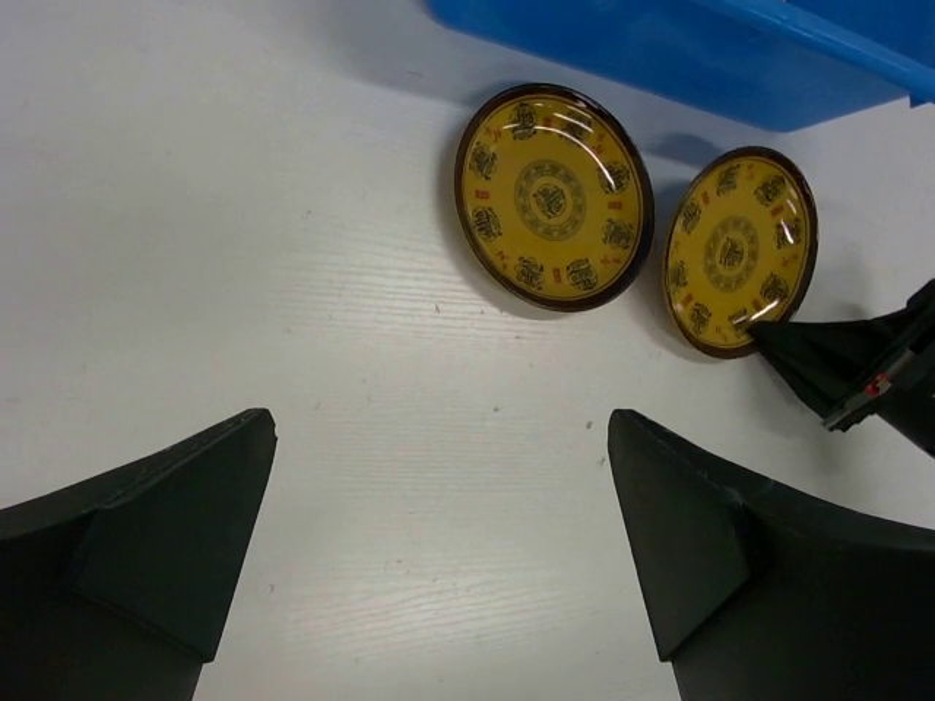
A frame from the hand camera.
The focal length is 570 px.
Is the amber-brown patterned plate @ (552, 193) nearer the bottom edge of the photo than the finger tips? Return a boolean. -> False
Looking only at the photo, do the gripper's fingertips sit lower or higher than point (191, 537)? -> Higher
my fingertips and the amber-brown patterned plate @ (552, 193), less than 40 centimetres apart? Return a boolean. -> True
